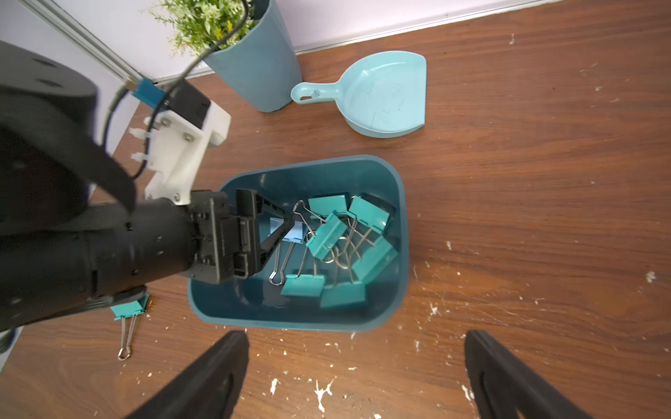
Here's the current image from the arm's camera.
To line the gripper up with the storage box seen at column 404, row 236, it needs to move 5.5 cm to the right.
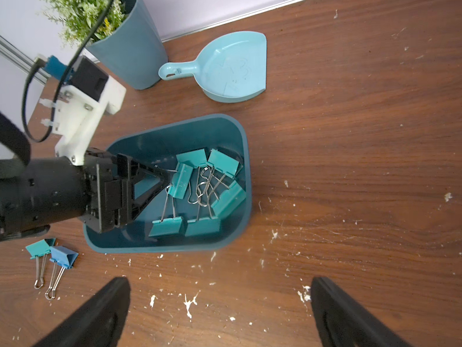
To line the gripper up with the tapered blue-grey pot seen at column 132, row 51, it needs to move 14.4 cm to the left.
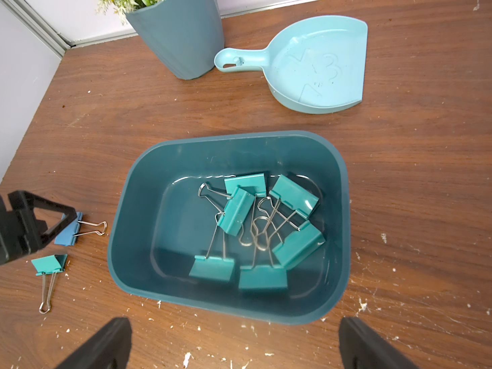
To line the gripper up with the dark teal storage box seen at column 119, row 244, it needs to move 12.2 cm to the left.
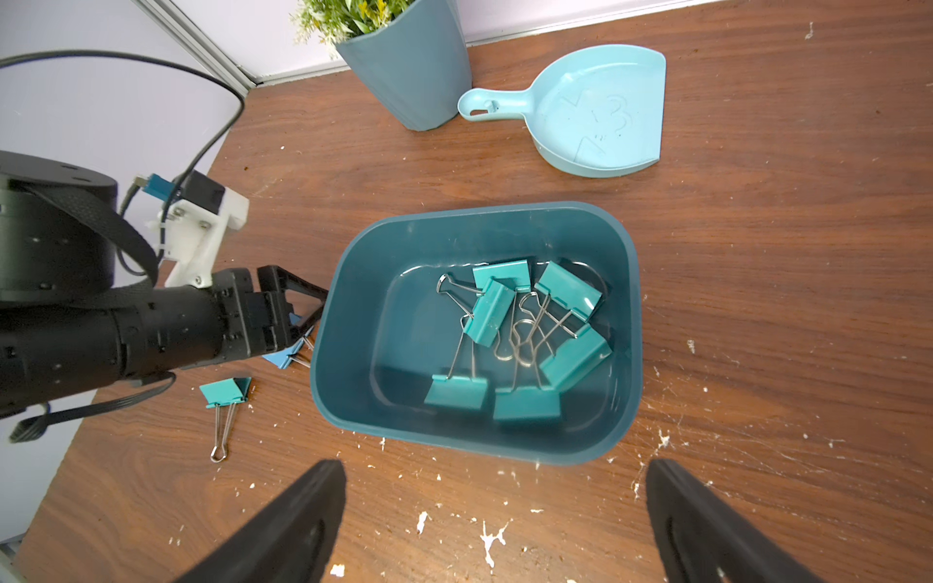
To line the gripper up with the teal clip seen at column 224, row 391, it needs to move 28.2 cm to the left.
